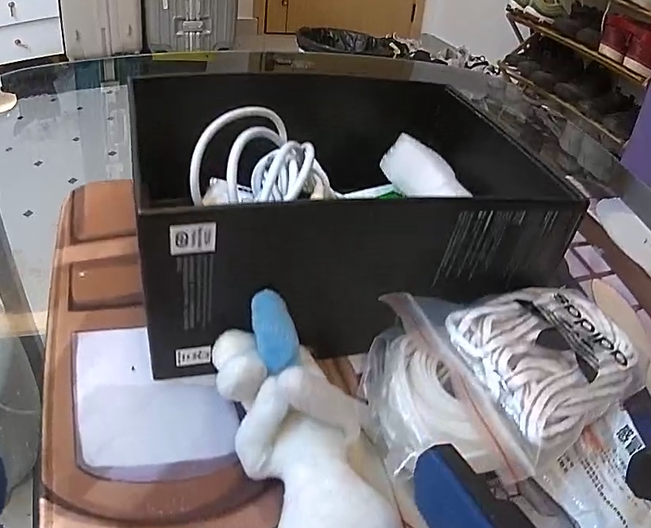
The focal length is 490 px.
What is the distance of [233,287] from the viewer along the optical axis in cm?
14.8

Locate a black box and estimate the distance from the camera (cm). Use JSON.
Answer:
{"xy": [342, 247], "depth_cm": 15.3}

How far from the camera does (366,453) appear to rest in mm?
162

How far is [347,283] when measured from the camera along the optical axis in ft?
0.539

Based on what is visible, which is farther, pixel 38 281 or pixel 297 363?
pixel 38 281

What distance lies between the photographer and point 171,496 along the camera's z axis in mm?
135

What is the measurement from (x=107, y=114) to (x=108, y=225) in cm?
17.6

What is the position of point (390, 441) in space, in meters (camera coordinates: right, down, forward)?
(0.024, 0.059, 0.158)

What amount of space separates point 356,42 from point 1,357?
4.434 feet

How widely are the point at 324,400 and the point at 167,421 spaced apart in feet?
0.192

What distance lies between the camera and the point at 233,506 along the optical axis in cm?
13.8

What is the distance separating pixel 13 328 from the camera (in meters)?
0.175

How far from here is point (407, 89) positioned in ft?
0.843

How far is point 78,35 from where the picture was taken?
1483 millimetres

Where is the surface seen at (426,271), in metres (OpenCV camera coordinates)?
(0.037, 0.002, 0.174)

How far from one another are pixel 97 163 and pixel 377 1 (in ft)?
8.102

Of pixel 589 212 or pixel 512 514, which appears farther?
pixel 589 212

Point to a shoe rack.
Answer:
(595, 9)

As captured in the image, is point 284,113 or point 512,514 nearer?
point 512,514
